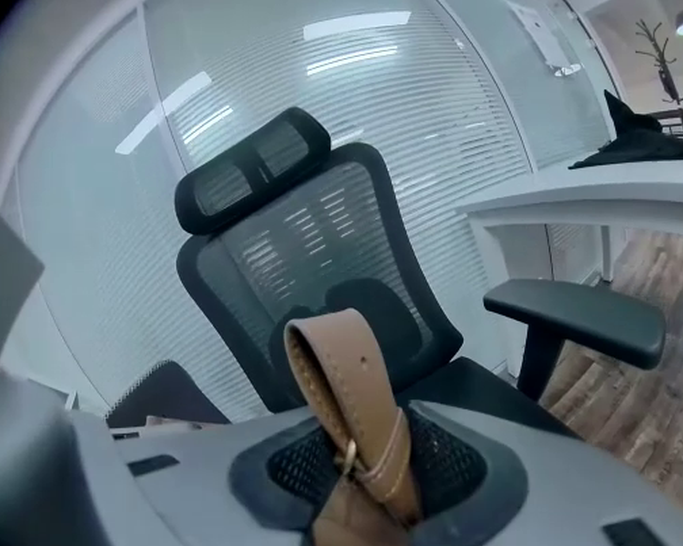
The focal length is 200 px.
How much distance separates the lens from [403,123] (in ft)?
1.74

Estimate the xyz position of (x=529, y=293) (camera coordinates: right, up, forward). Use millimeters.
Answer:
(256, -22, 209)

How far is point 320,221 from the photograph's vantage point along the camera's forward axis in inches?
17.17

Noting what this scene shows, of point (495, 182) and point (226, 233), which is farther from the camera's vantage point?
point (495, 182)

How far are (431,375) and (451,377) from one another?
5.3cm

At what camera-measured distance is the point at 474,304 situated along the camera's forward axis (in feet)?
2.02

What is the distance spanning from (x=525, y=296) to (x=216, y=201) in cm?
60.5

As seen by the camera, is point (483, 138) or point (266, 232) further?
point (483, 138)

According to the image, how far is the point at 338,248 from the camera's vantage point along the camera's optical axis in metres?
0.43

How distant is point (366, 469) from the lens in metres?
0.07

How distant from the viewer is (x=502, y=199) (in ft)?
1.20

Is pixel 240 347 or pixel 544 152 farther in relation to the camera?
pixel 544 152

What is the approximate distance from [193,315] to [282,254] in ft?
1.33

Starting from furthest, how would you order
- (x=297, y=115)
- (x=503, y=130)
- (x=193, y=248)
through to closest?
(x=503, y=130) → (x=193, y=248) → (x=297, y=115)

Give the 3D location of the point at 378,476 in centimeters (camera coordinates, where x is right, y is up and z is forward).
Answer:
(1.2, -8.6, 6.2)

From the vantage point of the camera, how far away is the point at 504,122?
52.7cm

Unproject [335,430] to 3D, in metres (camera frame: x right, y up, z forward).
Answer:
(-0.005, -0.065, 0.071)

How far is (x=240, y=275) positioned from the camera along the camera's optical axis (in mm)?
441

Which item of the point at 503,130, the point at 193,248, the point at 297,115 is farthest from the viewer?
the point at 503,130

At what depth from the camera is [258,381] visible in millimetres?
397

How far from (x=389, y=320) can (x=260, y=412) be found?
0.62 m

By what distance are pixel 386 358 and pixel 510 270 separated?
606 mm

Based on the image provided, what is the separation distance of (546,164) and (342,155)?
85.2cm
